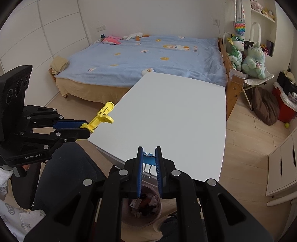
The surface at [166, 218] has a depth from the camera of 437 millimetres.
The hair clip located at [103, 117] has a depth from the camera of 154 millimetres.
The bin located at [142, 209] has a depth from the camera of 500 millimetres.
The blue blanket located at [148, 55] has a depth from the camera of 868 millimetres.
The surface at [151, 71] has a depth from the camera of 609 millimetres.
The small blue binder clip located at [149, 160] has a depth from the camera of 129 millimetres.
